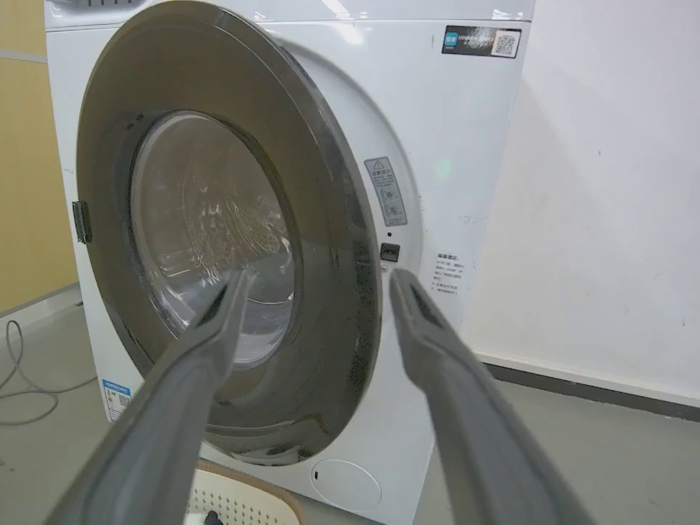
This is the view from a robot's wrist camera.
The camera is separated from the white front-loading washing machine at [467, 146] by 0.37 metres.
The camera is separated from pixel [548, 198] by 0.85 metres.
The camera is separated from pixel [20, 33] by 0.82 metres.
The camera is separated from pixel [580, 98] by 0.78 metres.
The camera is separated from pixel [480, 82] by 0.35 metres.
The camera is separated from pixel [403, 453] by 0.53 metres.
